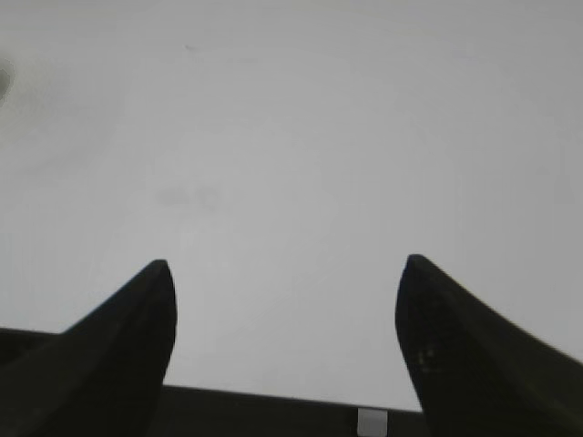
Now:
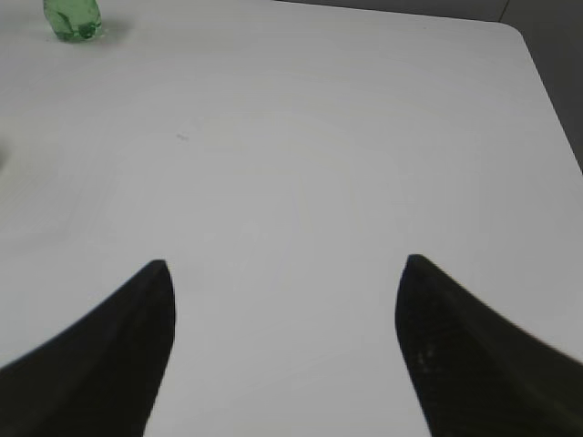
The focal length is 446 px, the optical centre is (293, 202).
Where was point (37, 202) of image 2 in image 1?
[46, 121]
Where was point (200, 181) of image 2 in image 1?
[212, 94]
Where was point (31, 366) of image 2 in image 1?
on the gripper
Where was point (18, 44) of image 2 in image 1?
out of view
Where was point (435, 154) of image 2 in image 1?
[468, 55]
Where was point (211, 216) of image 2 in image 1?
[225, 132]
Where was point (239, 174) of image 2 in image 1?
[252, 85]
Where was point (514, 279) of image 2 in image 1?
[546, 192]
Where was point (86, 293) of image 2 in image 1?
[104, 213]
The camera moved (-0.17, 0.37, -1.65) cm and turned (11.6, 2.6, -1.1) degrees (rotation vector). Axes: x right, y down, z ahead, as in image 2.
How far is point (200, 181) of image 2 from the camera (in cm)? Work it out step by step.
Match in image 1: (212, 94)
Lens distortion: small
Corrected for the turn = (212, 94) rotated by (-11.6, -2.6, 1.1) degrees = (195, 184)
Disparity in x = 195 - 200 = -5 px, too small to triangulate
Depth ≈ 40.6 cm
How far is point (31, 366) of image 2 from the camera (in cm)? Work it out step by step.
Match in image 1: it moves with the camera, so can't triangulate
Depth ≈ 7.1 cm
